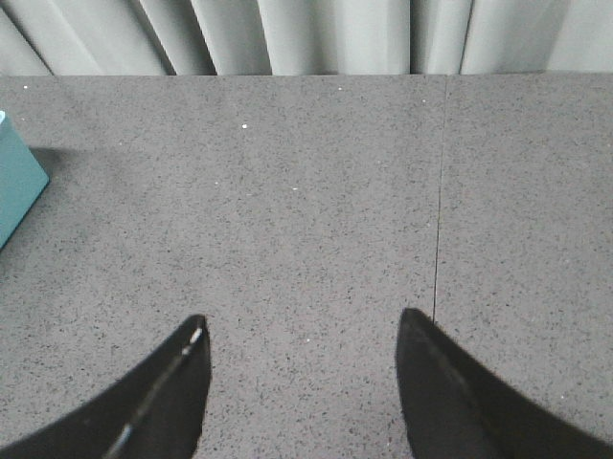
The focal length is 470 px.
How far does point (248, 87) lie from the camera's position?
2.097ft

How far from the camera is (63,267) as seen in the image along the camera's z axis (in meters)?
0.503

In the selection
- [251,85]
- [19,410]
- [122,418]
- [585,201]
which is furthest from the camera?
[251,85]

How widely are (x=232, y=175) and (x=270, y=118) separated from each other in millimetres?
100

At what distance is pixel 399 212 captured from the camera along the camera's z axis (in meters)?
0.479

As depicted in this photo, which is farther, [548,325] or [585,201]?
[585,201]

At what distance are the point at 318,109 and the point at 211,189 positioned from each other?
0.171 metres

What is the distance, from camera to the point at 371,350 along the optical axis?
398mm

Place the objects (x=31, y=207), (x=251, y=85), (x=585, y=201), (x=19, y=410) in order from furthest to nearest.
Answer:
(x=251, y=85), (x=31, y=207), (x=585, y=201), (x=19, y=410)

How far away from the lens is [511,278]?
41.8 cm

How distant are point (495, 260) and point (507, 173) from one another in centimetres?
10.8

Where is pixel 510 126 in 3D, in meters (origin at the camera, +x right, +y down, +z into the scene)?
(0.230, -0.102, 0.525)

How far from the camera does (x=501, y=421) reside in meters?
0.070

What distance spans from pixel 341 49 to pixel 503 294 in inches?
14.96

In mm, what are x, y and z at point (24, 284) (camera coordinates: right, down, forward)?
(-292, 69, 498)

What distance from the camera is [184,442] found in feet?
0.303

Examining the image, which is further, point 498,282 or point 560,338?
point 498,282

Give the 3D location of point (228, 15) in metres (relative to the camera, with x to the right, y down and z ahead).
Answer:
(-0.101, -0.273, 0.638)

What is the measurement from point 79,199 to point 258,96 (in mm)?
255

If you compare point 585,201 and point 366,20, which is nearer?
point 585,201

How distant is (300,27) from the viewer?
61.7 cm

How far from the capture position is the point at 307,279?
1.470 ft

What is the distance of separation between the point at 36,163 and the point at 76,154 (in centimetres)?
5.8
